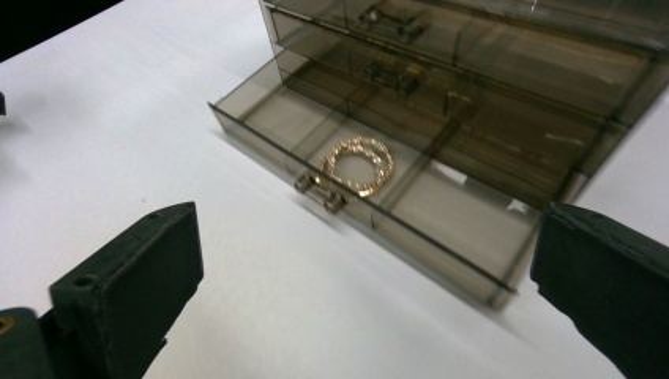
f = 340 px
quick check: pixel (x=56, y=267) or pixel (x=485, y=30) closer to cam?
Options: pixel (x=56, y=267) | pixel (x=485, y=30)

pixel (x=485, y=30)

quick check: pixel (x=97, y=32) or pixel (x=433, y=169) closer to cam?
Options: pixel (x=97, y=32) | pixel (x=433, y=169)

pixel (x=433, y=169)

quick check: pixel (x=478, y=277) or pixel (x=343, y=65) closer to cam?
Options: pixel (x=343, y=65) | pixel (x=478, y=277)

pixel (x=478, y=277)

